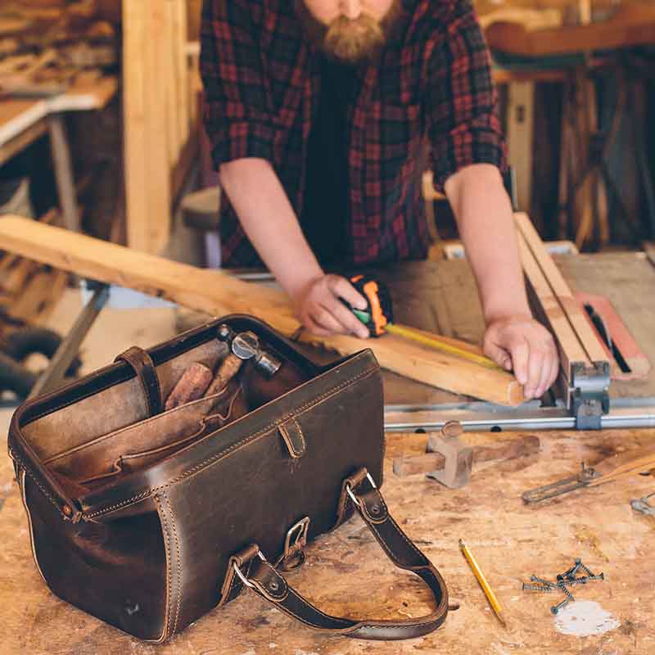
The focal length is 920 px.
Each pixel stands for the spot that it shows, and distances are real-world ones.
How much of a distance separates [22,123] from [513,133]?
2.56 meters

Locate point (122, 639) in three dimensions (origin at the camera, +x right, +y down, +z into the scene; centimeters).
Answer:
(-24, 36, 105)

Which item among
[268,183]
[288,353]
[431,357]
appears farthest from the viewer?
[268,183]

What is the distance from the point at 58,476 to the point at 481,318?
40.7 inches

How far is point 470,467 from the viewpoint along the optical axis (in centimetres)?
133

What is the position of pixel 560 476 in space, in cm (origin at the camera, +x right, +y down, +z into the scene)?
(34, 22, 135)

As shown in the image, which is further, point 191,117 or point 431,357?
point 191,117

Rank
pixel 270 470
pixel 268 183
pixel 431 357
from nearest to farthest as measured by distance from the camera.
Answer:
pixel 270 470 → pixel 431 357 → pixel 268 183

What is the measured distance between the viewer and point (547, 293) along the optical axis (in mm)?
1753

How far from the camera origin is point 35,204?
4.91 metres

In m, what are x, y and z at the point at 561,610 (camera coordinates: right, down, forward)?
(0.28, 0.33, 1.08)

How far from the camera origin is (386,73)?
1.99 meters

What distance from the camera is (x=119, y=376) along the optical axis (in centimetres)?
119

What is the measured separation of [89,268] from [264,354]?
90cm

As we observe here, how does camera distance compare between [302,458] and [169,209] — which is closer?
[302,458]

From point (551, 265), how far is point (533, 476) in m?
0.67

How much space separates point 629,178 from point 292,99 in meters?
3.26

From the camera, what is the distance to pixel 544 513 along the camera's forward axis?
127 centimetres

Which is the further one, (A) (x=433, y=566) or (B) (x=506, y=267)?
(B) (x=506, y=267)

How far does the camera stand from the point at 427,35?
1930 mm

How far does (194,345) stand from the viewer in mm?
1302

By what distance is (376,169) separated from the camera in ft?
6.93

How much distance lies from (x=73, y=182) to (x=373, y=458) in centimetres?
384
